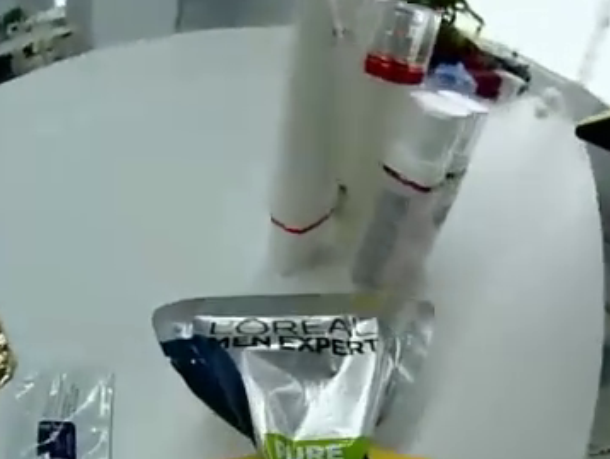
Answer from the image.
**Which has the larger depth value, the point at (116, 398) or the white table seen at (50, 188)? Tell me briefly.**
The farther one is the white table seen at (50, 188).

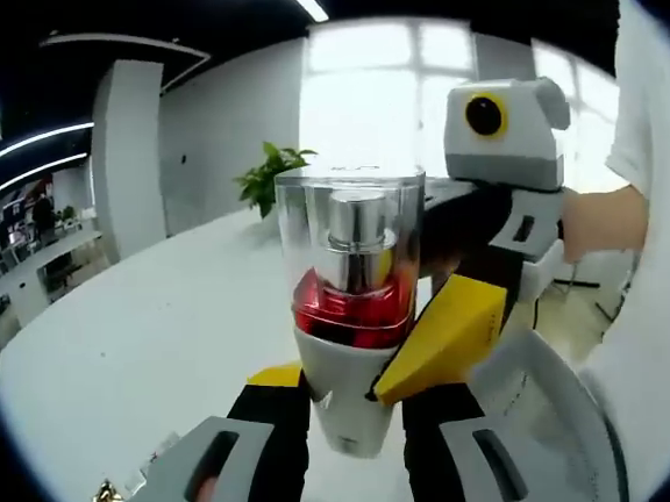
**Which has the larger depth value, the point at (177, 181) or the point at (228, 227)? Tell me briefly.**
The farther one is the point at (177, 181).

